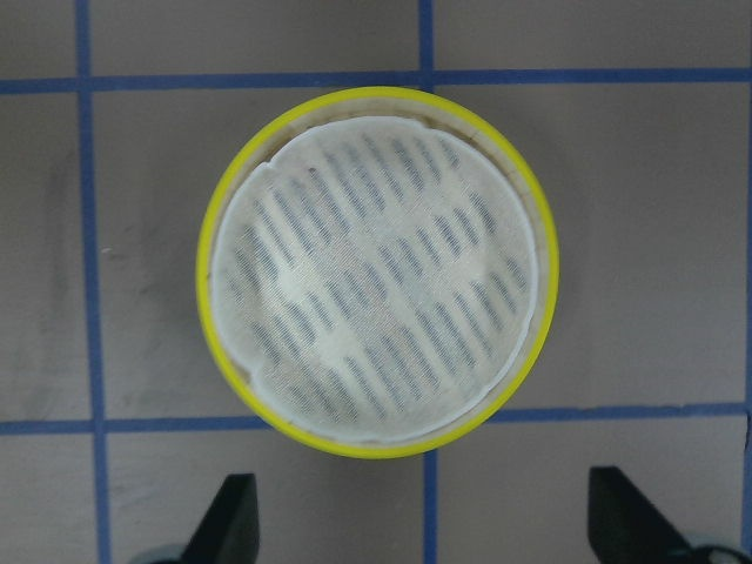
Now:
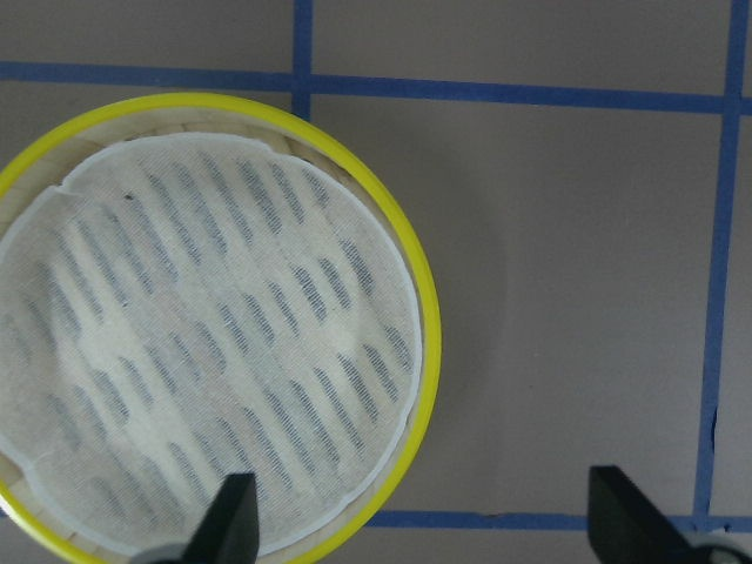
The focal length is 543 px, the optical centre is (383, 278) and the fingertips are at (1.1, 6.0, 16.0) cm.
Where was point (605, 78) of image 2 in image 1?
[658, 59]
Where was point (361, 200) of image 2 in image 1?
[488, 160]
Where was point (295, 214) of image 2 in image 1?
[435, 176]
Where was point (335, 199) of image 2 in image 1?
[465, 161]
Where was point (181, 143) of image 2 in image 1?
[350, 127]
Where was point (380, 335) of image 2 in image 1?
[502, 264]
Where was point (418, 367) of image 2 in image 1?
[536, 285]
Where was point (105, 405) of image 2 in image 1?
[297, 330]
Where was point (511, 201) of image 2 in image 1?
[591, 159]
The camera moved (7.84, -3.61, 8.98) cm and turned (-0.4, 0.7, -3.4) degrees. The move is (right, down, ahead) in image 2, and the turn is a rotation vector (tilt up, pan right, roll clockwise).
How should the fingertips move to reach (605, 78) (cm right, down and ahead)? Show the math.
In image 1: (658, 59)
Lens distortion: small
With the camera's turn undone = (658, 59) rotated by (0.4, -0.7, 3.4) degrees = (663, 72)
Shift in x = 663 − 605 = 58 px
Pixels from centre = 663 − 383 = 280 px
Depth = (focal length × move right − pixels from centre × move ahead) ÷ shift = (543 × 7.84 − 280 × 8.98) ÷ 58 = (4257.12 − 2514.4) ÷ 58 = 1742.72 ÷ 58 = 30.0 cm
Right of the camera = (x − centre x) × depth ÷ focal length = (605 − 383) × 30.0 ÷ 543 = 12.3 cm
Down from the camera = (y − centre y) × depth ÷ focal length = (78 − 278) × 30.0 ÷ 543 = -11.0 cm
From the fingertips = (right, down, depth) − fingertips = (12.3, -11.0, 30.0) − (1.1, 6.0, 16.0) = (11.2, -17.0, 14.0) cm
If I closed now, would that point be between the fingertips? no
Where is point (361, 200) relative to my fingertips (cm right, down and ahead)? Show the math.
In image 1: (488, 160)
Lens distortion: small
With the camera's turn undone = (488, 160) rotated by (0.4, -0.7, 3.4) degrees = (488, 163)
Shift in x = 488 − 361 = 127 px
Pixels from centre = 488 − 383 = 105 px
Depth = (focal length × move right − pixels from centre × move ahead) ÷ shift = (543 × 7.84 − 105 × 8.98) ÷ 127 = (4257.12 − 942.9) ÷ 127 = 3314.22 ÷ 127 = 26.1 cm
Right of the camera = (x − centre x) × depth ÷ focal length = (361 − 383) × 26.1 ÷ 543 = -1.1 cm
Down from the camera = (y − centre y) × depth ÷ focal length = (200 − 278) × 26.1 ÷ 543 = -3.7 cm
From the fingertips = (right, down, depth) − fingertips = (-1.1, -3.7, 26.1) − (1.1, 6.0, 16.0) = (-2.2, -9.7, 10.1) cm
If I closed now, would that point be between the fingertips? no
